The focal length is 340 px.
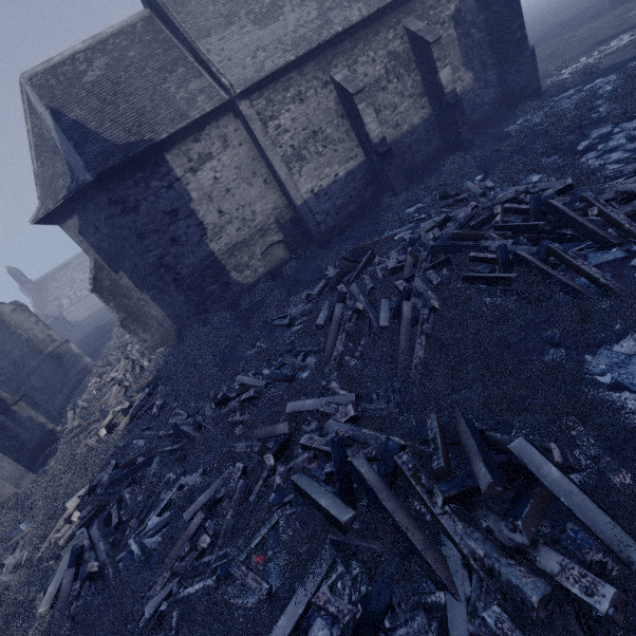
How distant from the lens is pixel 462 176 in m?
12.4

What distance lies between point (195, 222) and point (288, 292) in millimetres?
4939

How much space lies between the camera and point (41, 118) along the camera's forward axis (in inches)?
529

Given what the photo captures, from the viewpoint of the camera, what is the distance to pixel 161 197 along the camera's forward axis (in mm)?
13677

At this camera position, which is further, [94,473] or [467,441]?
[94,473]

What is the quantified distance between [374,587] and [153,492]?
5.79 meters

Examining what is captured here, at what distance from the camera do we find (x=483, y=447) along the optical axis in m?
4.08

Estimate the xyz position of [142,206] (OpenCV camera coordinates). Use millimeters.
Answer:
(-6882, -4362, 13513)

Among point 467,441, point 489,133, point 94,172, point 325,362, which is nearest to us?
point 467,441

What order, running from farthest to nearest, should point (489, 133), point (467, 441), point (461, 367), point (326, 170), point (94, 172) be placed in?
point (489, 133), point (326, 170), point (94, 172), point (461, 367), point (467, 441)

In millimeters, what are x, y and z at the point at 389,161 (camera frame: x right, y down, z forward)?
(3188, -6943, 15039)

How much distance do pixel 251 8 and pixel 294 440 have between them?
16773 millimetres

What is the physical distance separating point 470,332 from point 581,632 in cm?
403

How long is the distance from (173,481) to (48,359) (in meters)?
16.2

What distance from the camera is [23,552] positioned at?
8.31m

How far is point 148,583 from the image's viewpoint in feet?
18.0

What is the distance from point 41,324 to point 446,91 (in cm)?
2418

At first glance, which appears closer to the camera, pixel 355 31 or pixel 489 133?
pixel 355 31

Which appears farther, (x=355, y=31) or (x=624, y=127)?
(x=355, y=31)

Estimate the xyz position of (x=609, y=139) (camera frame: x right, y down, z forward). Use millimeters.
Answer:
(8416, -5130, 9649)

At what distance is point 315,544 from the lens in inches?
172

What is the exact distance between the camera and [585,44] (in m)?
21.4

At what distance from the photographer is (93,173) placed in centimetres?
1228
